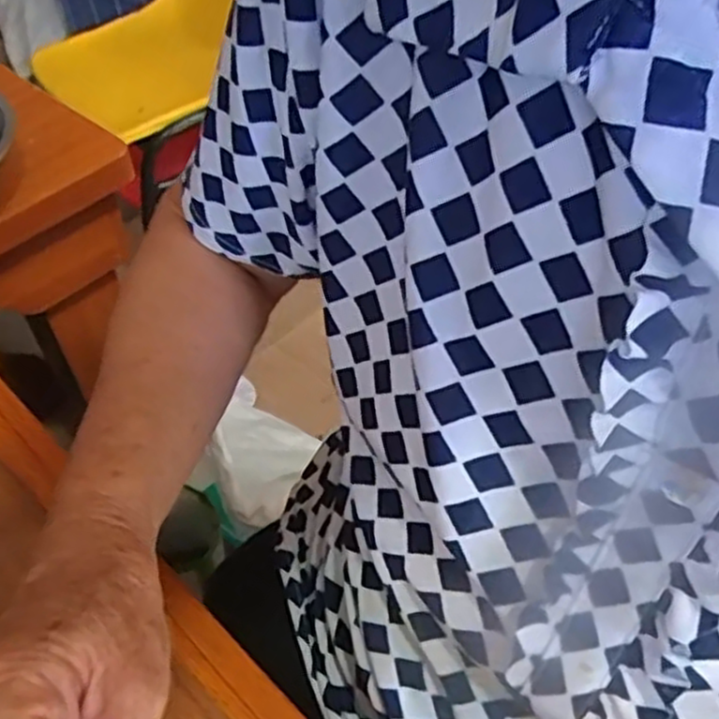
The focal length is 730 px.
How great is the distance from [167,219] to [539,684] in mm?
273

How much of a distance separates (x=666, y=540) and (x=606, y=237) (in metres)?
0.099

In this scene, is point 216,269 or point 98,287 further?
point 98,287

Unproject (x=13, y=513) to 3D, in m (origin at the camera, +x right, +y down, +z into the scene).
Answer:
(-0.188, 0.084, 0.375)

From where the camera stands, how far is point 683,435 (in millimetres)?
213

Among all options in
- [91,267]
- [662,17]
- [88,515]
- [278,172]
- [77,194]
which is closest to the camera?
[662,17]

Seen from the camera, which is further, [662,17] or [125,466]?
[125,466]

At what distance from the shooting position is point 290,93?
28.4 cm

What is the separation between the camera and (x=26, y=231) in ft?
1.867

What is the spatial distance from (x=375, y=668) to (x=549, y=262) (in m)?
0.203

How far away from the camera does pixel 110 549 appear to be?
0.236 meters

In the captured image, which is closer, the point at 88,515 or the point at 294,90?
the point at 88,515

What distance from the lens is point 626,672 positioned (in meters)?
0.256

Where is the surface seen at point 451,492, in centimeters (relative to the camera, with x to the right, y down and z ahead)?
(3.3, 5.0, 27.3)

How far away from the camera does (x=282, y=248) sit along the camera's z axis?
1.174ft

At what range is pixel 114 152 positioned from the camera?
607 millimetres

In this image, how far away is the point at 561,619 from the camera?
26.2cm

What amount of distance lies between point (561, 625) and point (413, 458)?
7.8 cm

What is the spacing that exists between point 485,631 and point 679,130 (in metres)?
0.193

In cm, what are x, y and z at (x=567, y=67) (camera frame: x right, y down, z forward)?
(4.7, -6.6, 17.9)

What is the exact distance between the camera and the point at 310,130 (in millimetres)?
281

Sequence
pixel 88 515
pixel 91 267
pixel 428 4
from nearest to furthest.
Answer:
pixel 428 4, pixel 88 515, pixel 91 267

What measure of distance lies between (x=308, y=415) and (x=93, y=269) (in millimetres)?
548
